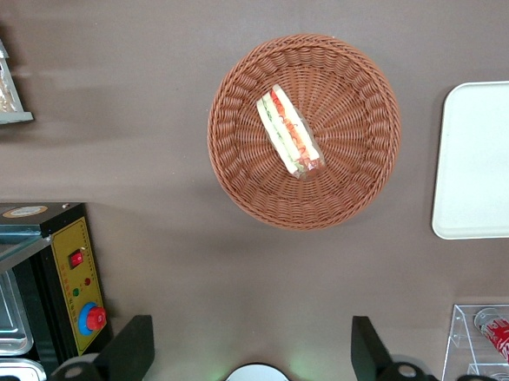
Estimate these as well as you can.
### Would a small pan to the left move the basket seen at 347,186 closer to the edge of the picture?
yes

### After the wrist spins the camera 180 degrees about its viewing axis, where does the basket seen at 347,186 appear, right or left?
left

